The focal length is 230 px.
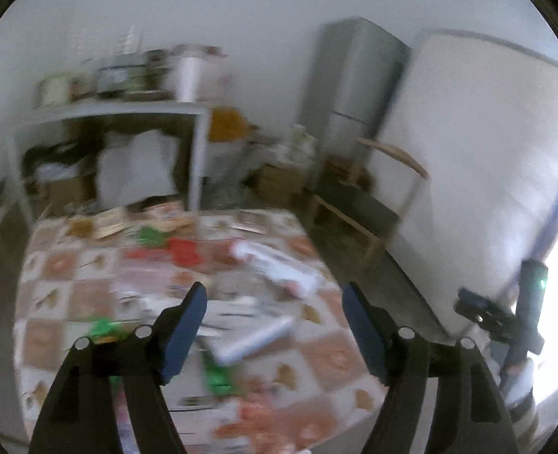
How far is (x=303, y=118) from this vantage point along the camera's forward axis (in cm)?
202.1

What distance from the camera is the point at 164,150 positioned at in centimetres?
131.7

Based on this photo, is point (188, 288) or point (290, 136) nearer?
point (188, 288)

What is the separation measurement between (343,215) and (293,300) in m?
0.644

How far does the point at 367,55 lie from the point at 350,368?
193.3cm

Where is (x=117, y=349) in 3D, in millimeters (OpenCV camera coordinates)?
(-60, 46, 61)

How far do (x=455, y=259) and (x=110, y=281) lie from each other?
1.519 metres

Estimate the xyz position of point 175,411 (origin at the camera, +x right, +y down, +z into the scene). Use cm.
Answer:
(-13.3, 24.1, 20.6)

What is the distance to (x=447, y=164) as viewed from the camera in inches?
43.44

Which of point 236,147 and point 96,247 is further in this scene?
point 236,147

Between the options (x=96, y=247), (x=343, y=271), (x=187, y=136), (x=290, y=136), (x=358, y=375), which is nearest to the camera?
(x=358, y=375)

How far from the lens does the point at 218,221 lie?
1.915 ft

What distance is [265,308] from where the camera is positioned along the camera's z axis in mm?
354

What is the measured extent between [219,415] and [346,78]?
1902 millimetres

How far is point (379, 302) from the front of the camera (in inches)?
44.39

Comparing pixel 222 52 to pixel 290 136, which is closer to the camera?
pixel 222 52

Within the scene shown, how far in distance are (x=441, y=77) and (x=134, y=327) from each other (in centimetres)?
198.3

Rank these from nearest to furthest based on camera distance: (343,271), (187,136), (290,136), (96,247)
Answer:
(96,247) → (343,271) → (187,136) → (290,136)

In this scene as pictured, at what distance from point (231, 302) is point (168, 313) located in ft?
0.879

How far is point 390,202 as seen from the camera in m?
1.538

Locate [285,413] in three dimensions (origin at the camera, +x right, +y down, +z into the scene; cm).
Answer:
(1.2, 25.9, 24.4)

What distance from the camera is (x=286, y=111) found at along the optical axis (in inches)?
81.16

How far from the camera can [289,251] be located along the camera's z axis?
0.556 metres
